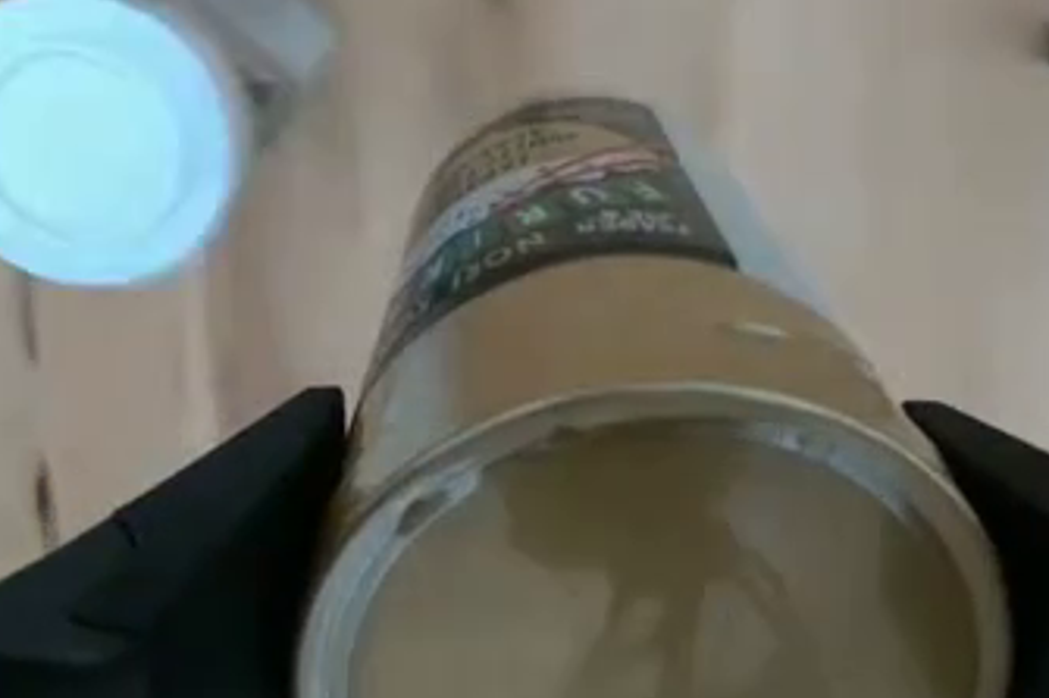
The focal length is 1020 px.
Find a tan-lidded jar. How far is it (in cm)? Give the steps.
Location: (640, 605)
Endpoints: (349, 460), (940, 460)
Span in the image = 940 - 349 = 591 px
True span: about 4.7 cm
Depth = focal length * true span / span in the image = 1020 * 4.7 / 591 = 8.1 cm
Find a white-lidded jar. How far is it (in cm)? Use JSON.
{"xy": [86, 136], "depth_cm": 14.6}
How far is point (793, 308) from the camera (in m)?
0.09
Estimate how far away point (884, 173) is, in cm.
27.6
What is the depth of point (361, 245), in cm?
27.1
